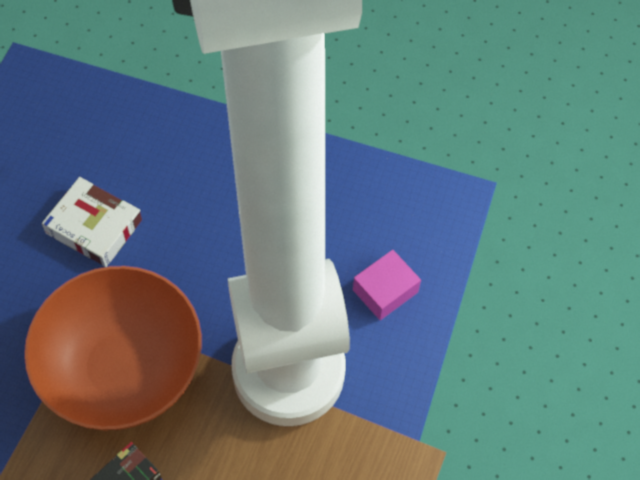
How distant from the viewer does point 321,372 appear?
115.1 cm

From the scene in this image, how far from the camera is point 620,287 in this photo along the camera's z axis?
2.244 m

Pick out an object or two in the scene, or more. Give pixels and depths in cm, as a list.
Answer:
- bowl (113, 348): 119.1 cm

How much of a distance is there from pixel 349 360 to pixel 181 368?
0.184 m

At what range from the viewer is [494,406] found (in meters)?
2.117

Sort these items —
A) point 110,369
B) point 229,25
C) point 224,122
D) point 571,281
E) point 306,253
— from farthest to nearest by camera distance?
point 571,281 > point 224,122 > point 110,369 > point 306,253 > point 229,25

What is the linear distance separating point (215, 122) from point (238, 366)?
1.114 ft

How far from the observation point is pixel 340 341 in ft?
3.345

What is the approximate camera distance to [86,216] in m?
1.243

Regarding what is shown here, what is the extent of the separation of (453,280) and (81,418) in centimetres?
44.2

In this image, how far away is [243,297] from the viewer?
100.6 cm

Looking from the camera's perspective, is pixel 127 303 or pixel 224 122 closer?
pixel 127 303

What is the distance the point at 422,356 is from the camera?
1199mm

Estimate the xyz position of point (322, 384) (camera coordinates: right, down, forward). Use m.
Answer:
(0.003, 0.153, 1.144)

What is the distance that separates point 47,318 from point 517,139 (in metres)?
1.479

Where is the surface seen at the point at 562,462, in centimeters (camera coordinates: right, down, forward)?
(46.4, 42.5, 206.7)

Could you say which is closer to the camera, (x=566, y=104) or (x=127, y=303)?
(x=127, y=303)

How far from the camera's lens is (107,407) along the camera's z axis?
1.156m
